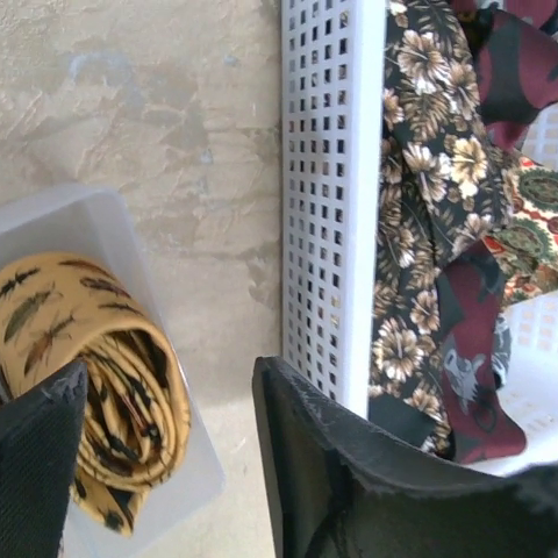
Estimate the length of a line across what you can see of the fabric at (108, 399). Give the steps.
Real size ≈ 11.5 cm
Edges: (26, 258), (158, 483)
Size in pixels = √((158 - 26)² + (483 - 258)²) = 261 px
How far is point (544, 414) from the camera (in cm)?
35.4
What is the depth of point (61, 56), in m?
0.229
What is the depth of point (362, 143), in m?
0.193
